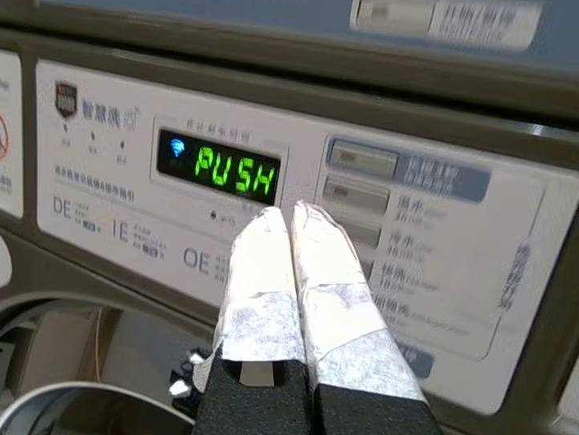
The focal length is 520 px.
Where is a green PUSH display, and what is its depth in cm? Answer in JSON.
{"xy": [218, 168], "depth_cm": 26.2}
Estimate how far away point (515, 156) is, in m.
0.194
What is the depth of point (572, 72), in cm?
17.8
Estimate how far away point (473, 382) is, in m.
0.225
